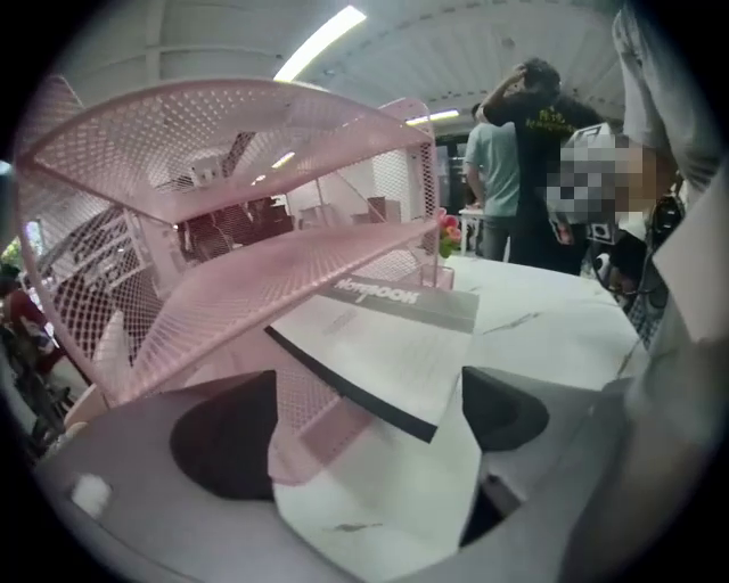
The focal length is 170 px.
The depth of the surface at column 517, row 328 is twenty-two centimetres.
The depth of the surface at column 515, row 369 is seventeen centimetres.
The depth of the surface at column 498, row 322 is twenty-four centimetres.
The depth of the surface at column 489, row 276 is thirty-seven centimetres.
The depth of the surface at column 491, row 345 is twenty-one centimetres.
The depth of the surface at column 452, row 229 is thirty-five centimetres.
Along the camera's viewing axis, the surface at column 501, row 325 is twenty-four centimetres out.
